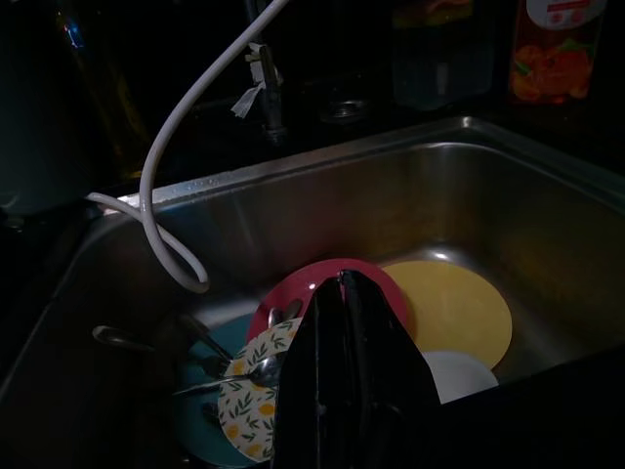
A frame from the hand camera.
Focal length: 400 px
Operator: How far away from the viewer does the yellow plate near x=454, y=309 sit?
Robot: Approximately 51.2 centimetres.
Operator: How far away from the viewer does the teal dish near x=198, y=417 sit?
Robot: Approximately 44.7 centimetres.
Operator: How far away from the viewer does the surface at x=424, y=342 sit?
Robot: Approximately 48.3 centimetres.
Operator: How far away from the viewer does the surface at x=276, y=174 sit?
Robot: Approximately 52.3 centimetres.
